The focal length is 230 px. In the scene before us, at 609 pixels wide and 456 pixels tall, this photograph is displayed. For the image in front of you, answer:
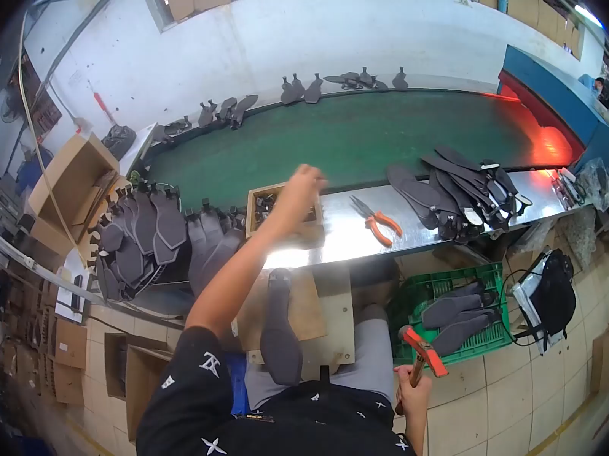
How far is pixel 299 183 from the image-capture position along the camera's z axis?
0.442 m

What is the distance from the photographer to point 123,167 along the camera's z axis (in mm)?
951

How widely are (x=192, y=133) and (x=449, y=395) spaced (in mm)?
1912

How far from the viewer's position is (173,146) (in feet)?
3.279

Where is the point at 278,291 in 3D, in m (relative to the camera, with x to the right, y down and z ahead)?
(-0.054, 0.131, 0.472)

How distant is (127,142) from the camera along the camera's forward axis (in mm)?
999

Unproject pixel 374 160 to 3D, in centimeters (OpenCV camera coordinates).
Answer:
(21.3, -20.8, 67.1)

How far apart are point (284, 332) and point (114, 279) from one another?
0.468 metres

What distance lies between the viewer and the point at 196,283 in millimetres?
506

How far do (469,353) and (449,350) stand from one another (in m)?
0.077

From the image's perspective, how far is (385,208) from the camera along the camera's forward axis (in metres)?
0.562

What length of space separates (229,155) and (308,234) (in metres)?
0.515

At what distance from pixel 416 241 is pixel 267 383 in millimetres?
538

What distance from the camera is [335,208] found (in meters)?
0.610

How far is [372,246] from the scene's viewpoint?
533 millimetres

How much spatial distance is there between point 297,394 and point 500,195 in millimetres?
787

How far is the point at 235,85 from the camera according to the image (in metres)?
1.506

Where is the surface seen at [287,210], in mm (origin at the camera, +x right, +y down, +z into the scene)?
(-31, -31, 425)
